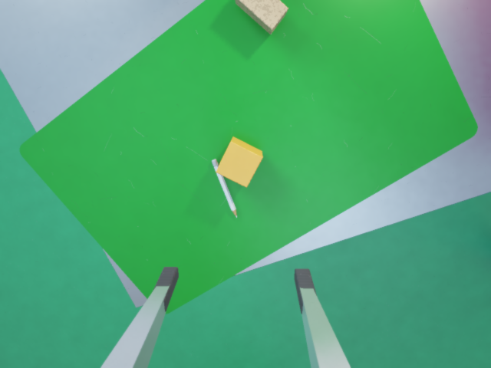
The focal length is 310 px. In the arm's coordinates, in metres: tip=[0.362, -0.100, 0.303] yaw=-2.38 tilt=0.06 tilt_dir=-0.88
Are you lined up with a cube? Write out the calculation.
Cube: at (239, 162)
Where the gripper would land: (245, 167)
Offset right in the picture ≈ -0.009 m
Offset up in the picture ≈ 0.009 m
Picture right, in the arm's axes = (cos(yaw), sin(yaw)) = (cos(-2.38), sin(-2.38)) = (-0.724, -0.690)
Picture up, in the arm's axes = (-sin(yaw), cos(yaw)) = (0.690, -0.724)
Move = offset right * picture right + offset up * picture up = -0.009 * (-0.724, -0.690) + 0.009 * (0.690, -0.724) = (0.013, 0.000) m
Goal = tip + move = (0.362, -0.100) + (0.013, 0.000) = (0.375, -0.100) m
Length of the move = sqrt(0.013^2 + 0.000^2) = 0.013 m
Lined up (within 0.02 m)? 0.013 < 0.02, so yes
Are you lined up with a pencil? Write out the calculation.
Pencil: at (225, 188)
Where the gripper would land: (245, 167)
Offset right in the picture ≈ -0.036 m
Offset up in the picture ≈ -0.045 m
Picture right, in the arm's axes = (cos(yaw), sin(yaw)) = (cos(-2.38), sin(-2.38)) = (-0.724, -0.690)
Picture up, in the arm's axes = (-sin(yaw), cos(yaw)) = (0.690, -0.724)
Move = offset right * picture right + offset up * picture up = -0.036 * (-0.724, -0.690) + (-0.045) * (0.690, -0.724) = (-0.005, 0.057) m
Goal = tip + move = (0.362, -0.100) + (-0.005, 0.057) = (0.357, -0.043) m
Length of the move = sqrt((-0.005)^2 + 0.057^2) = 0.057 m
Lined up (within 0.02 m)? 0.057 >= 0.02, so no
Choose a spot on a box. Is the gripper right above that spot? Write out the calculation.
Box: at (264, 12)
Where the gripper would land: (245, 167)
Offset right in the picture ≈ 0.025 m
Offset up in the picture ≈ 0.207 m
Picture right, in the arm's axes = (cos(yaw), sin(yaw)) = (cos(-2.38), sin(-2.38)) = (-0.724, -0.690)
Picture up, in the arm's axes = (-sin(yaw), cos(yaw)) = (0.690, -0.724)
Move = offset right * picture right + offset up * picture up = 0.025 * (-0.724, -0.690) + 0.207 * (0.690, -0.724) = (0.125, -0.167) m
Goal = tip + move = (0.362, -0.100) + (0.125, -0.167) = (0.487, -0.267) m
Length of the move = sqrt(0.125^2 + (-0.167)^2) = 0.209 m
Lined up (within 0.02 m)? 0.209 >= 0.02, so no
